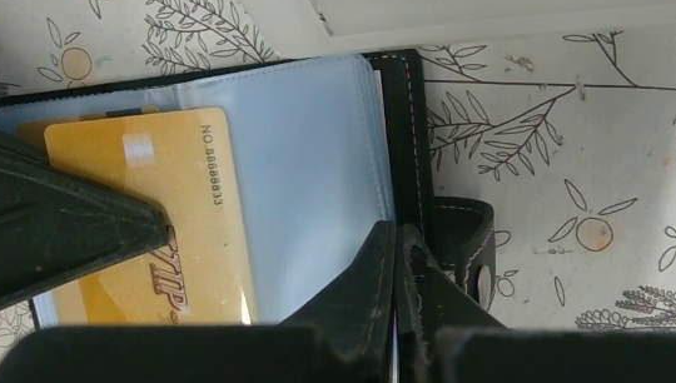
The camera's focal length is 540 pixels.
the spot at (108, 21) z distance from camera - 18.1 centimeters
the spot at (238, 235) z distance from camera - 17.4 centimeters
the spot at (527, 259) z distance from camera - 14.3 centimeters
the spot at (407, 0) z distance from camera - 10.5 centimeters
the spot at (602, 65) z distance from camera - 12.5 centimeters
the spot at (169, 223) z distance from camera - 17.6 centimeters
